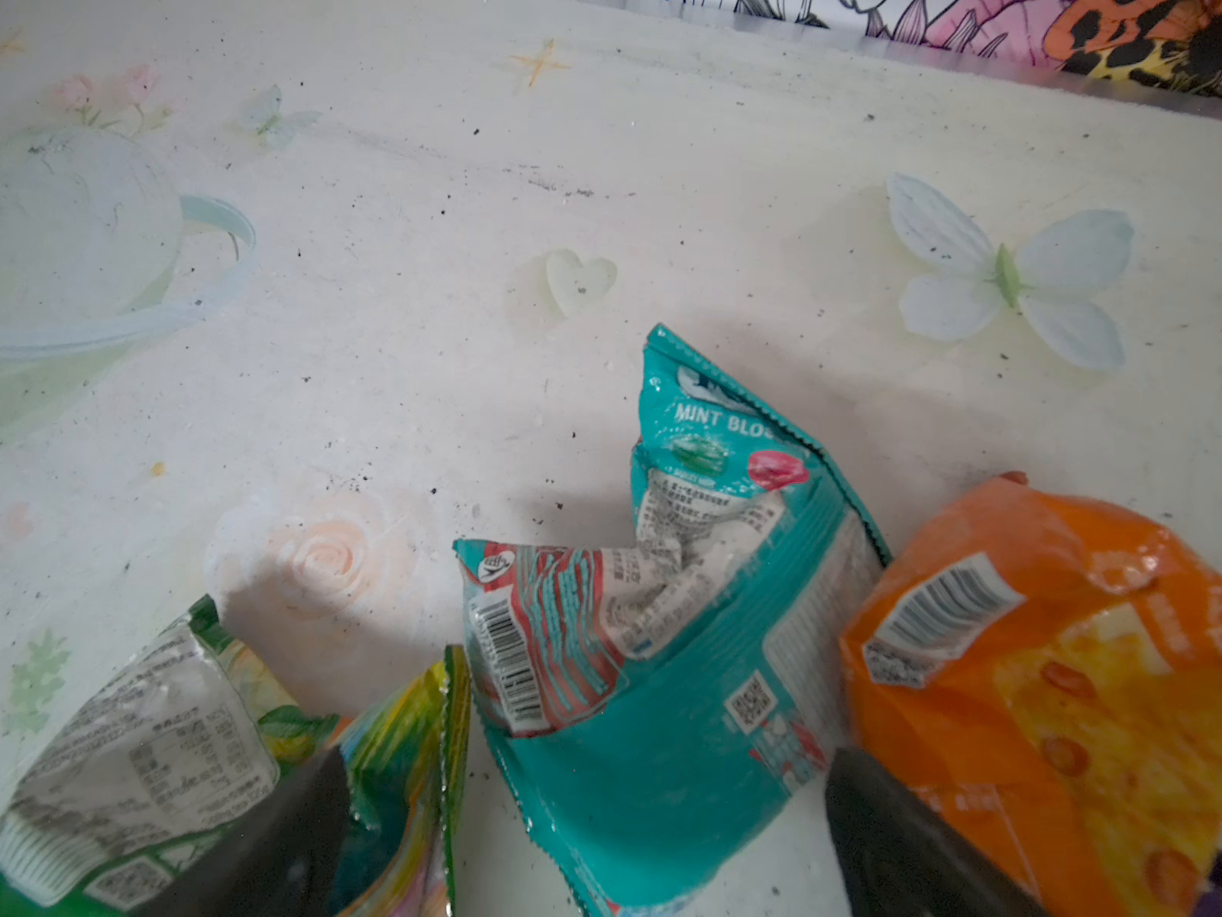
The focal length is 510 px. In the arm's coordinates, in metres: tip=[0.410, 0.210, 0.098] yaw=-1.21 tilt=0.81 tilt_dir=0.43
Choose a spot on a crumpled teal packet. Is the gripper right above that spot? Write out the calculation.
Crumpled teal packet: pixel (661, 715)
Spot straight below the gripper: (592, 755)
Offset right in the picture ≈ 0.017 m
Offset up in the picture ≈ 0.009 m
Picture right, in the arm's axes = (cos(yaw), sin(yaw)) = (cos(-1.21), sin(-1.21)) = (0.353, -0.936)
Picture up, in the arm's axes = (-sin(yaw), cos(yaw)) = (0.936, 0.353)
Move = offset right · picture right + offset up · picture up = 0.017 · (0.353, -0.936) + 0.009 · (0.936, 0.353) = (0.014, -0.013) m
New position = tip + move = (0.410, 0.210) + (0.014, -0.013) = (0.424, 0.197) m
Distance to move = √(0.014² + (-0.013)²) = 0.019 m
Lined up (within 0.02 m)? 0.019 < 0.02, so yes
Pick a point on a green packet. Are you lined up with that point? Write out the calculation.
Green packet: pixel (130, 778)
Spot straight below the gripper: (592, 755)
Offset right in the picture ≈ -0.120 m
Offset up in the picture ≈ -0.005 m
Picture right, in the arm's axes = (cos(yaw), sin(yaw)) = (cos(-1.21), sin(-1.21)) = (0.353, -0.936)
Picture up, in the arm's axes = (-sin(yaw), cos(yaw)) = (0.936, 0.353)
Move = offset right · picture right + offset up · picture up = -0.120 · (0.353, -0.936) + (-0.005) · (0.936, 0.353) = (-0.047, 0.111) m
New position = tip + move = (0.410, 0.210) + (-0.047, 0.111) = (0.363, 0.321) m
Distance to move = √((-0.047)² + 0.111²) = 0.121 m
Lined up (within 0.02 m)? 0.121 ≥ 0.02, so no
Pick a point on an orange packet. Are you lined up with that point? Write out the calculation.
Orange packet: pixel (1058, 675)
Spot straight below the gripper: (592, 755)
Offset right in the picture ≈ 0.113 m
Offset up in the picture ≈ 0.017 m
Picture right, in the arm's axes = (cos(yaw), sin(yaw)) = (cos(-1.21), sin(-1.21)) = (0.353, -0.936)
Picture up, in the arm's axes = (-sin(yaw), cos(yaw)) = (0.936, 0.353)
Move = offset right · picture right + offset up · picture up = 0.113 · (0.353, -0.936) + 0.017 · (0.936, 0.353) = (0.056, -0.100) m
New position = tip + move = (0.410, 0.210) + (0.056, -0.100) = (0.466, 0.110) m
Distance to move = √(0.056² + (-0.100)²) = 0.115 m
Lined up (within 0.02 m)? 0.115 ≥ 0.02, so no
